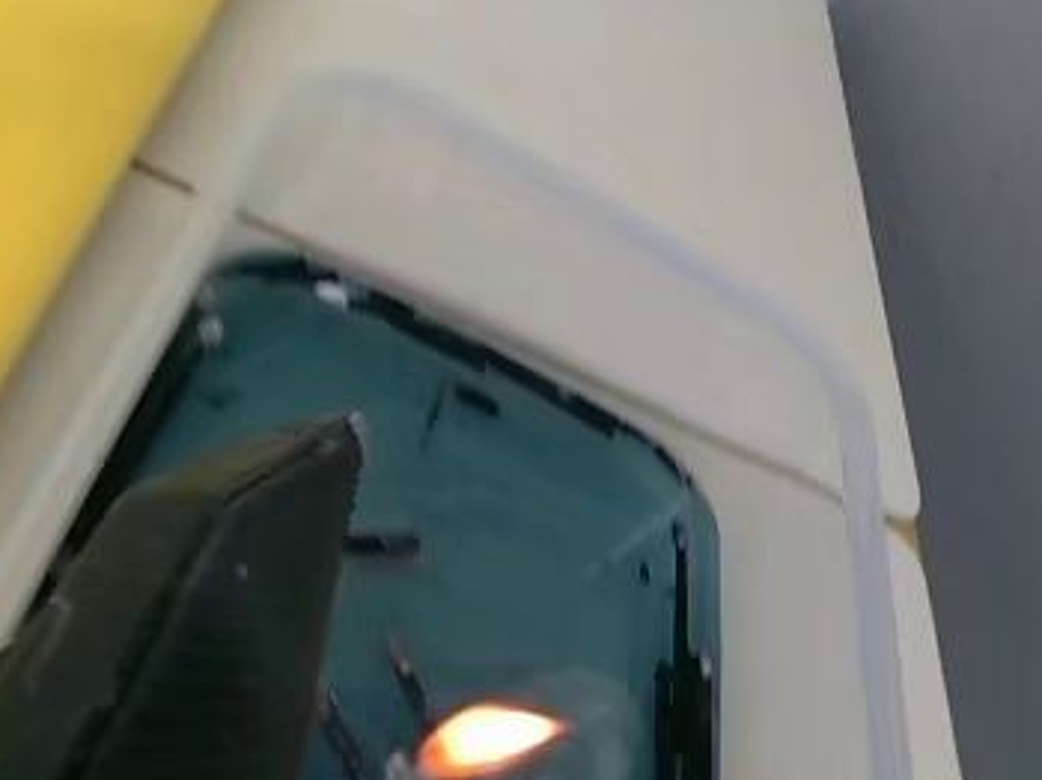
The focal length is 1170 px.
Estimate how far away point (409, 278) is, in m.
0.31
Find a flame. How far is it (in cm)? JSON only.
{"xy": [480, 739], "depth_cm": 24.7}
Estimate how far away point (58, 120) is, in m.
0.25
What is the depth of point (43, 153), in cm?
24.5
